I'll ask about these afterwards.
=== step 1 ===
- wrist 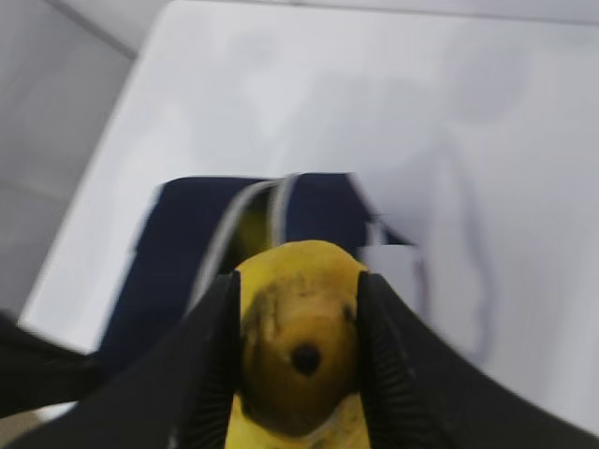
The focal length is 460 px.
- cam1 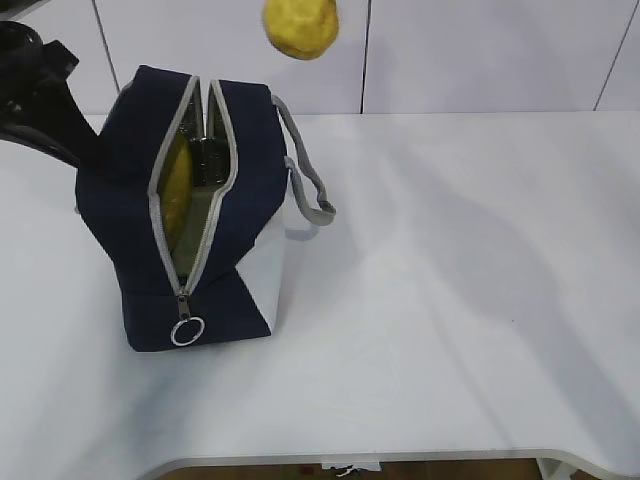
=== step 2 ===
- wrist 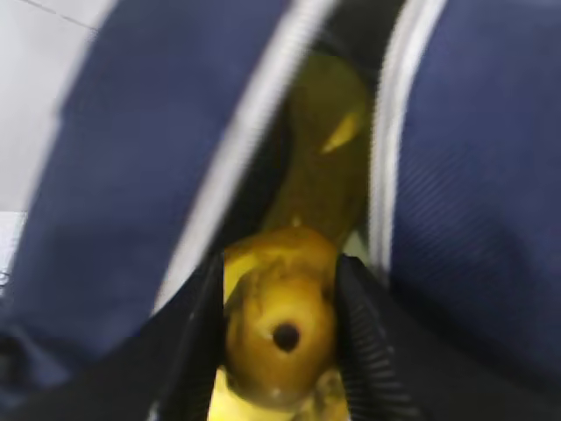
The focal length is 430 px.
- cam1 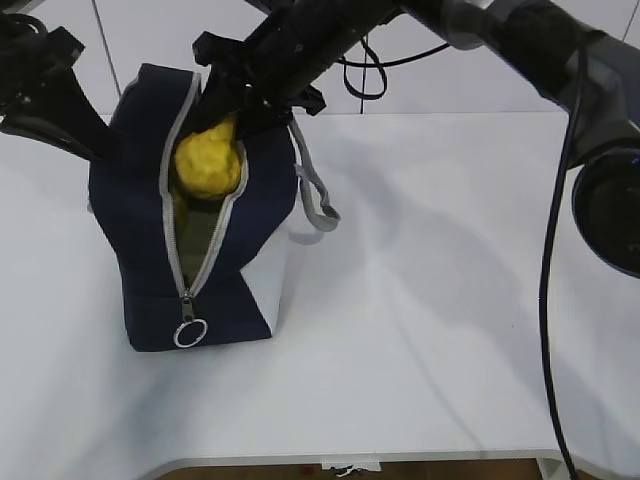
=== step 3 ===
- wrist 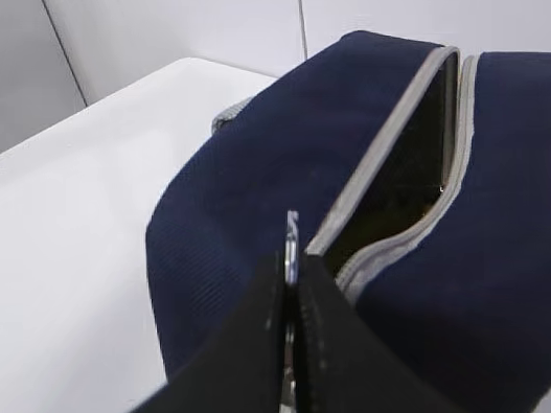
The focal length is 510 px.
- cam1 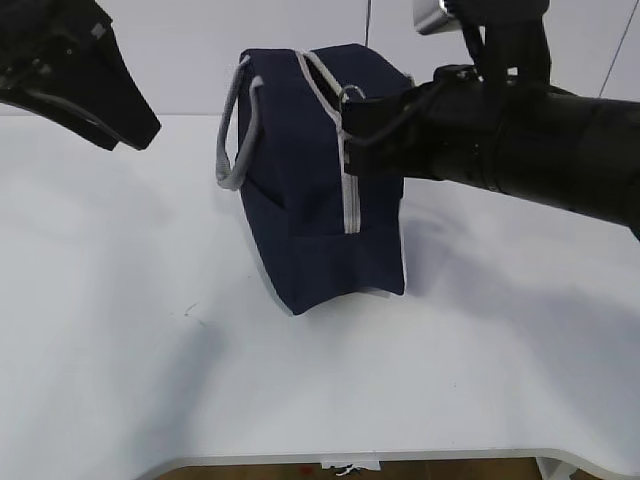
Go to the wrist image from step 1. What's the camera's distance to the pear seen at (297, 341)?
It's 9.5 cm away.
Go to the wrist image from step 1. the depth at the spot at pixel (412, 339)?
8.5 cm from the camera.
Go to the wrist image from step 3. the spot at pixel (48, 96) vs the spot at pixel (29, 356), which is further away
It would be the spot at pixel (48, 96).
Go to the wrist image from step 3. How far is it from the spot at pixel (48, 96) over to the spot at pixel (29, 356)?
Roughly 77.3 cm in a straight line.
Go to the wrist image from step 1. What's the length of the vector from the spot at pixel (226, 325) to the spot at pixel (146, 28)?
Around 88.4 cm.
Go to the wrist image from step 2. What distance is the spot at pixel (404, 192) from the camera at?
Approximately 10.0 cm.
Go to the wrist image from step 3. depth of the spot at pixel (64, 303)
The depth is 45.7 cm.
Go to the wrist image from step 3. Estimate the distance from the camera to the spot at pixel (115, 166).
It's 60.5 cm away.
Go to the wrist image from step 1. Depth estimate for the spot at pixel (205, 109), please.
57.9 cm from the camera.
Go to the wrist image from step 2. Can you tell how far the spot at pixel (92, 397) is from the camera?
Somewhere near 6.1 cm.
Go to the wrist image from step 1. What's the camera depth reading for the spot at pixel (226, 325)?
Maybe 9.4 cm.
